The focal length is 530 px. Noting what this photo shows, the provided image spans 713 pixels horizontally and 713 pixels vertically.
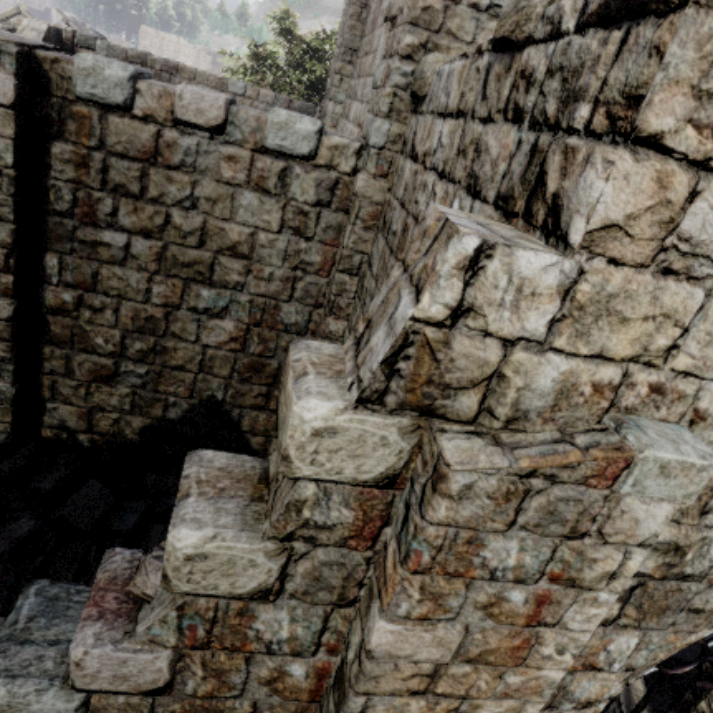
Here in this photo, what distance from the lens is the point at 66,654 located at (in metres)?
3.48

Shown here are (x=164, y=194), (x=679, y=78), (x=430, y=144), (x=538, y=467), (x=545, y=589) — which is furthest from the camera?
(x=164, y=194)

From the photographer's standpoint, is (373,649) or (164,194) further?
(164,194)

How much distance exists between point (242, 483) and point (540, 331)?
6.47ft

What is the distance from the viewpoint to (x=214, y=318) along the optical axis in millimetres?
7582

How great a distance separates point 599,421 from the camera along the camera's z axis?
9.19ft

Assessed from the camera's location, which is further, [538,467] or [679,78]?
[538,467]

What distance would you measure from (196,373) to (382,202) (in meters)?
3.74

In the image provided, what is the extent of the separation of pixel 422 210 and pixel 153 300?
14.1ft

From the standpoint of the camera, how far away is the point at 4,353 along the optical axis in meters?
7.11

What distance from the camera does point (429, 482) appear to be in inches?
101

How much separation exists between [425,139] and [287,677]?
476cm

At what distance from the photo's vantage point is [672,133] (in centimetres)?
214

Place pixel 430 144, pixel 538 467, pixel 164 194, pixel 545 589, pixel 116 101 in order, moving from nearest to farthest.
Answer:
pixel 538 467 < pixel 545 589 < pixel 430 144 < pixel 116 101 < pixel 164 194

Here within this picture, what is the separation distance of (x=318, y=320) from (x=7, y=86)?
180 inches

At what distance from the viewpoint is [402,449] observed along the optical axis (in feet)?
8.87

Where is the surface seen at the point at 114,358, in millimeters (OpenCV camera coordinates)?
(-3543, 18, 7692)

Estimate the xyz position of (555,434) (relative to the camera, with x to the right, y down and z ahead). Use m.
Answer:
(0.99, 0.39, 2.68)

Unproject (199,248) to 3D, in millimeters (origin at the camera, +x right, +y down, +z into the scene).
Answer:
(-2131, -1463, 7100)

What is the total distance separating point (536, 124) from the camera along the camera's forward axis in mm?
2918

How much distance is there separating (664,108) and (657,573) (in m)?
2.84

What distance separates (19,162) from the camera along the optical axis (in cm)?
614

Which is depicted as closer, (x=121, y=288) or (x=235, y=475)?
(x=235, y=475)
